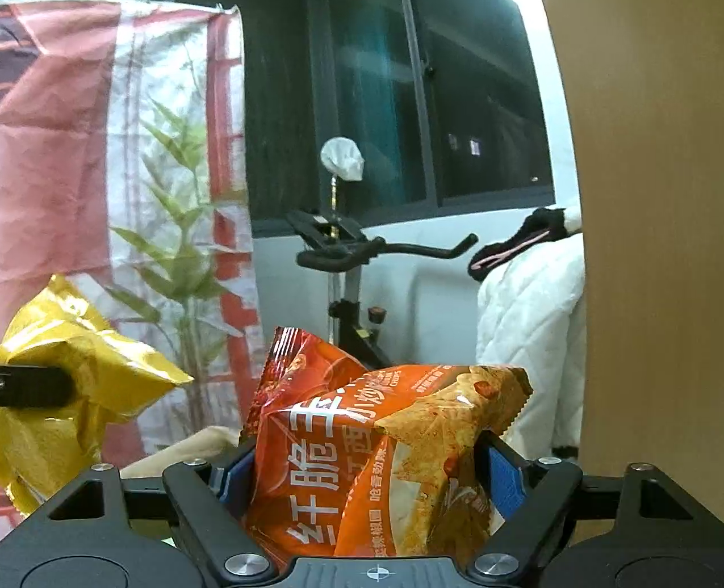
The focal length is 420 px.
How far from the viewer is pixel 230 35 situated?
3.568ft

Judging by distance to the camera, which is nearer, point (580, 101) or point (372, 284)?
point (580, 101)

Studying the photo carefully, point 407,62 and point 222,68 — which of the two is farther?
point 407,62

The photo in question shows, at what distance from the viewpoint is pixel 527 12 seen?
3.519 feet

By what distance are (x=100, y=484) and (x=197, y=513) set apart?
1.03 inches

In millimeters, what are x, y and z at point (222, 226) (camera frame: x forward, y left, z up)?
(1089, 374, 186)

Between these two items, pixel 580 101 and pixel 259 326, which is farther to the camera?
pixel 259 326

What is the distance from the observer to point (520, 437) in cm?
64.1

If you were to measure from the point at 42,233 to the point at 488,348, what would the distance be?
1.00 metres

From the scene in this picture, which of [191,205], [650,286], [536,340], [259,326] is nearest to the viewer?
[650,286]

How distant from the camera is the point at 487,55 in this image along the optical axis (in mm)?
1354

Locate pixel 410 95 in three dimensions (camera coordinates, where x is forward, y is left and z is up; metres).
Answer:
(1.682, -0.202, 0.865)

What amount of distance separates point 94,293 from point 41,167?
1.122ft

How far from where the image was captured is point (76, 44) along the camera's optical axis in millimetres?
773

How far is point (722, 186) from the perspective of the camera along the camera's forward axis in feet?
1.05

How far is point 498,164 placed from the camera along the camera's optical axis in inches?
54.55

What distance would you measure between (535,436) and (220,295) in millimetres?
835

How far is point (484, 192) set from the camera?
4.686ft

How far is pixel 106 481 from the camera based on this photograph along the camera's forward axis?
7.1 centimetres

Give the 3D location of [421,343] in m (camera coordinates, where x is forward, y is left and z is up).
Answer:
(1.527, -0.215, -0.180)

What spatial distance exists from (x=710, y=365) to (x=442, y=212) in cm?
124.8

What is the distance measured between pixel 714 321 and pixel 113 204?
45.33 inches

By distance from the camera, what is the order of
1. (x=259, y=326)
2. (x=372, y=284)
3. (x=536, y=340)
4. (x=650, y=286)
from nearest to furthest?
(x=650, y=286), (x=536, y=340), (x=259, y=326), (x=372, y=284)
